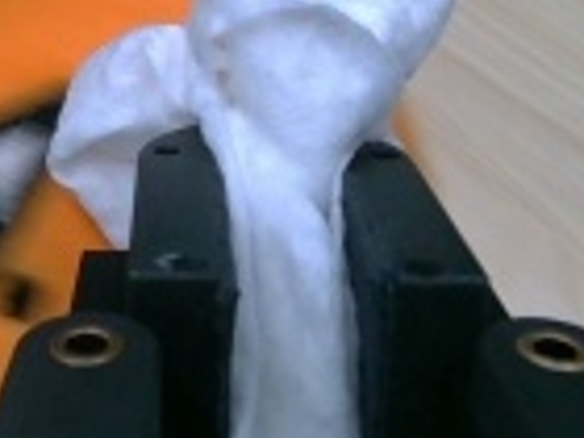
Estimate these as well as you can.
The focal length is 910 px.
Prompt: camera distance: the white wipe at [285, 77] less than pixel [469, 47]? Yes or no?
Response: yes

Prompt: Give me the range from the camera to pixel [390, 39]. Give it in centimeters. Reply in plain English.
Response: The camera is 10.4 cm from pixel [390, 39].

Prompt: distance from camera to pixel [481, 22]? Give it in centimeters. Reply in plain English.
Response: 28.2 cm, roughly.

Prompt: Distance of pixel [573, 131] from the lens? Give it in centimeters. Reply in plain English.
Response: The depth is 25.6 cm.

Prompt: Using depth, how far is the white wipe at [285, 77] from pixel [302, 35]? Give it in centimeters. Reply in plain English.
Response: Close to 0.5 cm.

